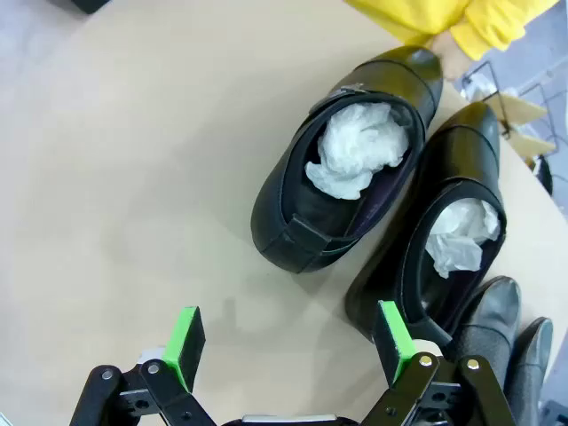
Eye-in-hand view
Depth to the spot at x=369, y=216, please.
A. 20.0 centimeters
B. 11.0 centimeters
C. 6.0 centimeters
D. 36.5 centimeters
A
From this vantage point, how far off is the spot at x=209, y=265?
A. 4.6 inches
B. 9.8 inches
B
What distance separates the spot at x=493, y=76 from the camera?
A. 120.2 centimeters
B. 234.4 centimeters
A
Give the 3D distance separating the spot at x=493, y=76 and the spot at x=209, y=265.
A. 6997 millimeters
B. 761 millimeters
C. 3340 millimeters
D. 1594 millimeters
D
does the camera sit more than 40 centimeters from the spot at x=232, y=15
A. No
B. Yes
A
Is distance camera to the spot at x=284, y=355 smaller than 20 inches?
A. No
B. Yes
B
